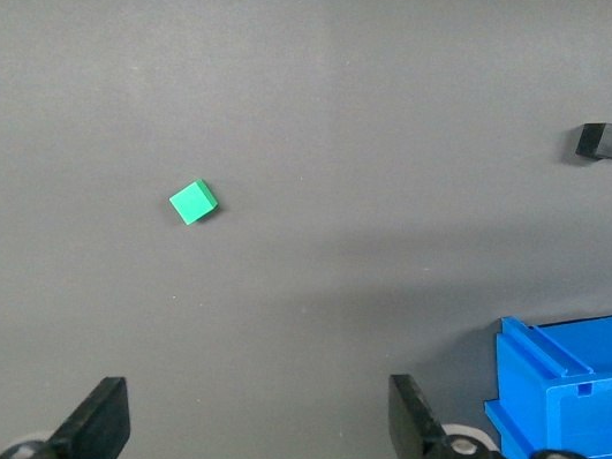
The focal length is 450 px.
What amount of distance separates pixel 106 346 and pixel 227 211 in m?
0.234

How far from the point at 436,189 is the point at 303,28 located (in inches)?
9.17

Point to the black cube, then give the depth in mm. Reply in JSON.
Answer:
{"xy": [605, 138], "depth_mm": 487}

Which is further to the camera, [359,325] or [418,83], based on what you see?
[359,325]

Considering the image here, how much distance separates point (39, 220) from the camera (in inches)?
20.15

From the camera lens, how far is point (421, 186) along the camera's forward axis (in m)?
0.523

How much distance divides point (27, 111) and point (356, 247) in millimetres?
405

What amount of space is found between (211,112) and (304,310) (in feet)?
0.849

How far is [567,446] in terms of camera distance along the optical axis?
1.996ft

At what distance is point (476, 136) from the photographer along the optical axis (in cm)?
51.4

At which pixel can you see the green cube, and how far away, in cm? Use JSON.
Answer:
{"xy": [193, 201], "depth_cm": 48.5}

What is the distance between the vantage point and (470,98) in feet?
1.655

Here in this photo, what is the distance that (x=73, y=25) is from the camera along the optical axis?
0.468 meters

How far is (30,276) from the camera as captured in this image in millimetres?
526

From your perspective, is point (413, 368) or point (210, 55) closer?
point (210, 55)

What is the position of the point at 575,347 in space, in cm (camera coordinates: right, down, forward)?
(29.9, 13.1, 50.2)

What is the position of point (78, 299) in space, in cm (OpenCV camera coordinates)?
(-27.9, 8.6, 53.4)

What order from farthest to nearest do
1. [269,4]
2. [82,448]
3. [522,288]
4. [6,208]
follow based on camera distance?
[522,288] > [6,208] > [269,4] > [82,448]

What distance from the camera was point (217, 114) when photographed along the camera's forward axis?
49.6 centimetres
